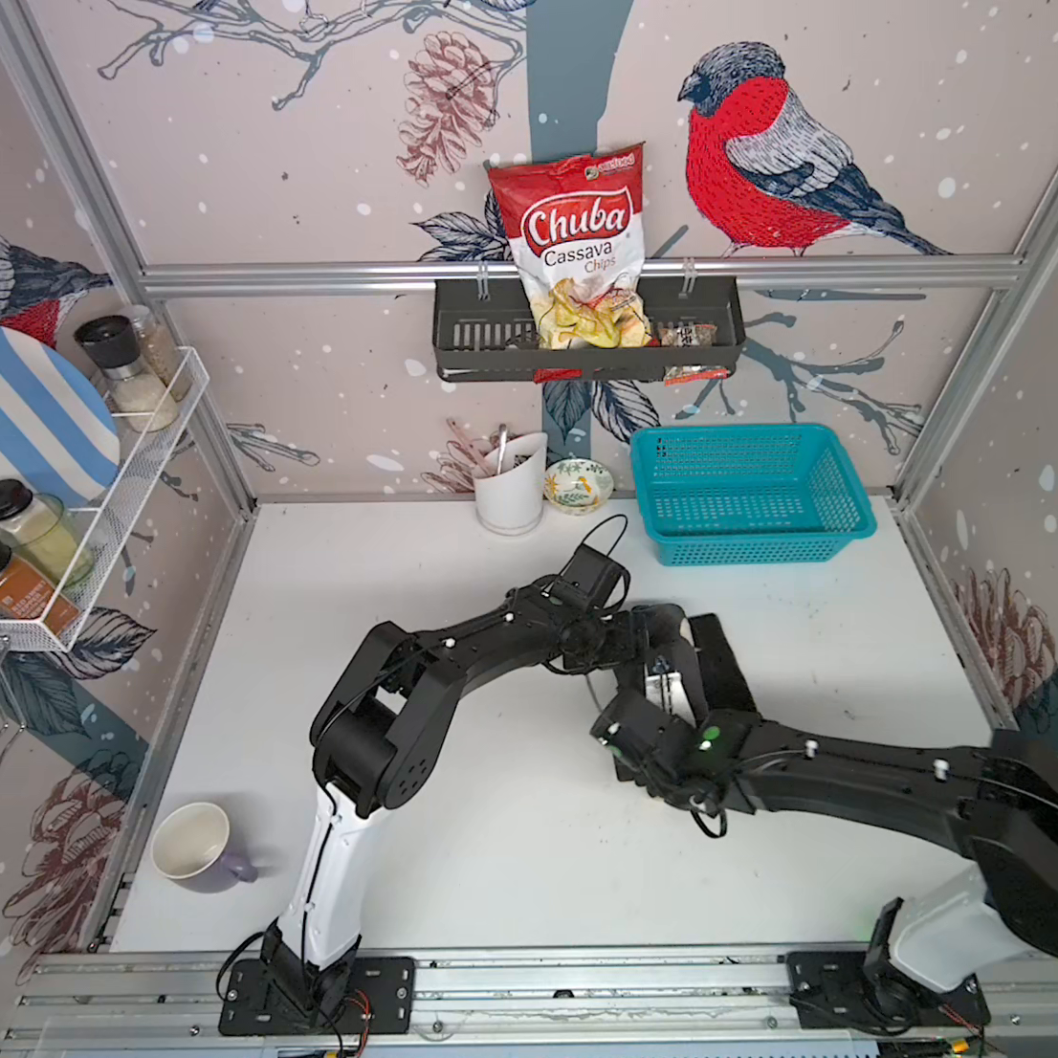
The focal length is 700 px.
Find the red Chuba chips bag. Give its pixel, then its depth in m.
(573, 218), 0.807 m
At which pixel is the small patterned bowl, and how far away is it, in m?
(576, 485), 1.236 m
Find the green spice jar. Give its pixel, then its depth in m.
(36, 527), 0.658 m
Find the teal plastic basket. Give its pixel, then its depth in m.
(708, 494), 1.237 m
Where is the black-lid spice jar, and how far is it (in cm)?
(110, 345), 79.9 cm
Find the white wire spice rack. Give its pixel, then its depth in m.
(41, 591), 0.644 m
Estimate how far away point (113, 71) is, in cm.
78.4
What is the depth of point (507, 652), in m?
0.66
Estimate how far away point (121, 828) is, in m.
0.92
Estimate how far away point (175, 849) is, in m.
0.81
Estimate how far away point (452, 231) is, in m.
0.94
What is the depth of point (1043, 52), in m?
0.78
